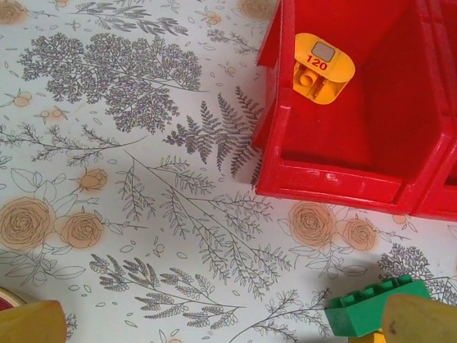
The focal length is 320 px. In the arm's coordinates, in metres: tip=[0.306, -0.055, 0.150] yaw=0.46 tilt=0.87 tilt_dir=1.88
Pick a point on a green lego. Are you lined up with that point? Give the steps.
Green lego: at (354, 314)
Where the gripper would land if lowered vertically: (188, 325)
Error right in the picture ≈ 0.105 m
Error up in the picture ≈ 0.005 m
Picture right, in the arm's axes = (cos(yaw), sin(yaw)) = (cos(0.46), sin(0.46)) = (0.896, 0.444)
Picture up, in the arm's axes = (-sin(yaw), cos(yaw)) = (-0.444, 0.896)
Move = error right × picture right + error up × picture up = 0.105 × (0.896, 0.444) + 0.005 × (-0.444, 0.896) = (0.092, 0.051) m
Goal = tip + move = (0.306, -0.055) + (0.092, 0.051) = (0.398, -0.004) m
Length of the move = √(0.092² + 0.051²) = 0.105 m
Lined up (within 0.02 m)? 0.105 ≥ 0.02, so no
